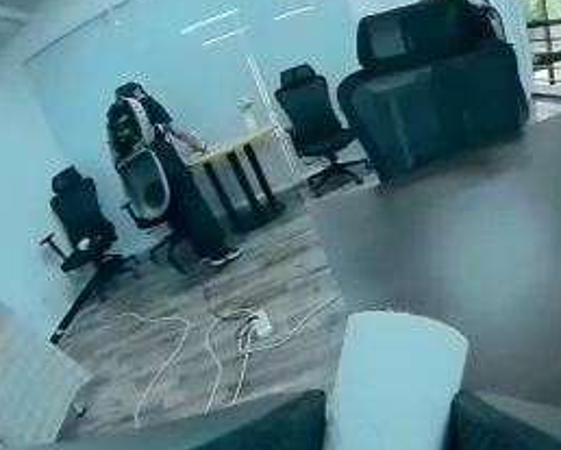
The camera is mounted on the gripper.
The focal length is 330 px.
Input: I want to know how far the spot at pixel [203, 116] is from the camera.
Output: Approx. 337.4 cm
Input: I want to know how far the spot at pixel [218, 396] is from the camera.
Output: Approx. 148.3 cm
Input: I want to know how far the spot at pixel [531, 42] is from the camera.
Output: Approx. 312.5 cm
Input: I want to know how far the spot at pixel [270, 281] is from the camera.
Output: Approx. 217.1 cm
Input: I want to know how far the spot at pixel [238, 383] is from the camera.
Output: Approx. 149.9 cm
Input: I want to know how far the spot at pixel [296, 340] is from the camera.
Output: Approx. 158.4 cm
